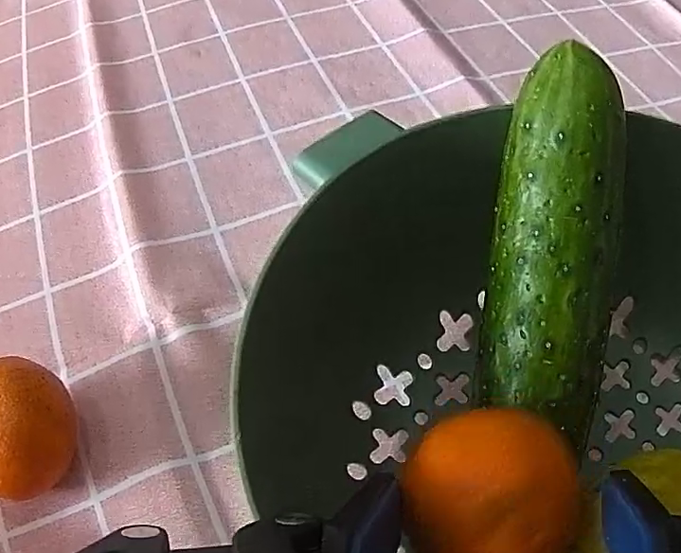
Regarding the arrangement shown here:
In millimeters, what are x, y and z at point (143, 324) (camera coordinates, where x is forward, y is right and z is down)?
(254, -73, 16)

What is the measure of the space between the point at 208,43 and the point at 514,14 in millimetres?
173

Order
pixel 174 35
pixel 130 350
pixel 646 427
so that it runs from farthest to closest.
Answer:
pixel 174 35
pixel 130 350
pixel 646 427

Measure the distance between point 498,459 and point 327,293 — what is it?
0.078 meters

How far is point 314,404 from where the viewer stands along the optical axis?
7.81 inches

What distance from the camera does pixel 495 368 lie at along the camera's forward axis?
0.187 meters

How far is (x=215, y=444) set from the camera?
9.01 inches

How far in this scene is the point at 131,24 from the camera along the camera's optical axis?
37.9 centimetres

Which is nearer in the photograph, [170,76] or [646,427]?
[646,427]

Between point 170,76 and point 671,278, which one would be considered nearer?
point 671,278

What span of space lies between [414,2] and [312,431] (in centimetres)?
28.1

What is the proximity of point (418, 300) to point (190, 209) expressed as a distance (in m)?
0.110

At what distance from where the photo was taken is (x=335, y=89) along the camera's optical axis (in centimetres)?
33.7

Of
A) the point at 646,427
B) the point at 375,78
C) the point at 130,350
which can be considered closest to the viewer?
the point at 646,427

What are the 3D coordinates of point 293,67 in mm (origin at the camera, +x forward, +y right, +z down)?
(348, -27, -105)

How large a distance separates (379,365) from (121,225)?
125 millimetres

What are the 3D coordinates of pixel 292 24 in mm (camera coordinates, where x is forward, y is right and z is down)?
(373, -31, -138)

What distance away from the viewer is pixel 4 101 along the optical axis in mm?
345

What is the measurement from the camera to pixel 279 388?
176 millimetres

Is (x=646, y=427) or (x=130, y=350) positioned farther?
(x=130, y=350)

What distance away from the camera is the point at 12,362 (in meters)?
0.211

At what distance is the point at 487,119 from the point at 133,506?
0.164m

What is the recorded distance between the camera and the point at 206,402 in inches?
9.34
